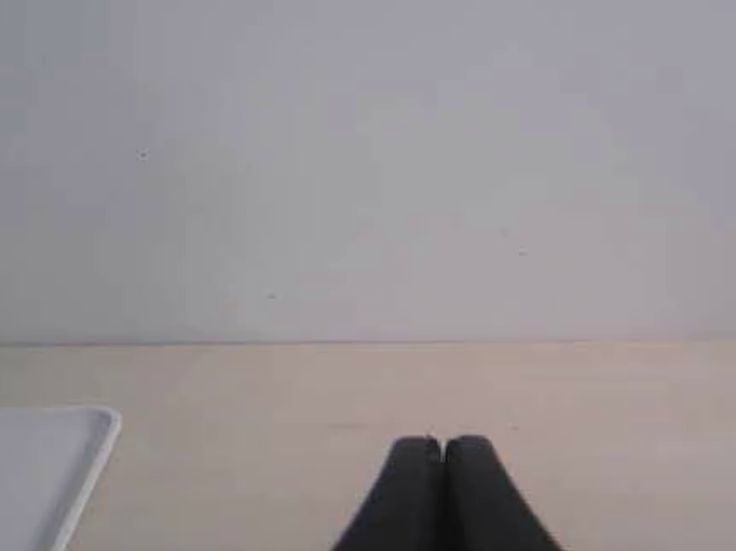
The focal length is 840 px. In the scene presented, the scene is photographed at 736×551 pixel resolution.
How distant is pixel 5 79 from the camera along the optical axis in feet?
2.055

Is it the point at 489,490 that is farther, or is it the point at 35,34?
the point at 35,34

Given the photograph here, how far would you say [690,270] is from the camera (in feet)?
2.176

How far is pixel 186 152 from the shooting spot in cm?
64.3

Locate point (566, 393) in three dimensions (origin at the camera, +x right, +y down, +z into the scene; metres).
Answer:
(0.146, 0.087, 0.612)

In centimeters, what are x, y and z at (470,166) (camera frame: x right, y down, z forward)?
(7.8, -8.3, 63.6)

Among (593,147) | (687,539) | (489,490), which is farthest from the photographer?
(593,147)

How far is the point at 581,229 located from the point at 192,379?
32.1 centimetres

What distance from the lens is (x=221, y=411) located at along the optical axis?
1.985 ft

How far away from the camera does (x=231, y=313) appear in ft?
2.291

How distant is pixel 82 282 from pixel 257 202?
158 millimetres

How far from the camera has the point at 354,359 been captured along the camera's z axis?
0.675 m

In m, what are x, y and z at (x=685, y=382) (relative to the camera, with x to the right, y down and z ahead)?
(0.238, 0.081, 0.619)

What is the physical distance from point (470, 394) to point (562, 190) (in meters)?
0.173

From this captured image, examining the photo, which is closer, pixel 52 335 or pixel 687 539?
pixel 687 539

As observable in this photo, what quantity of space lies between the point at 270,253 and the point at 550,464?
0.277 meters

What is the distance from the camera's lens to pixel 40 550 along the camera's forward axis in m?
0.478

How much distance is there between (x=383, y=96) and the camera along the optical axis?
2.023 ft

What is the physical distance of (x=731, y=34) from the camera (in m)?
0.587

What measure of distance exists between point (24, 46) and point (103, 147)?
8.5 cm

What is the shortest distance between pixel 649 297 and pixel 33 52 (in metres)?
0.501

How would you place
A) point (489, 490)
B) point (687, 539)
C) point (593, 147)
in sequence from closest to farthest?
point (489, 490)
point (687, 539)
point (593, 147)
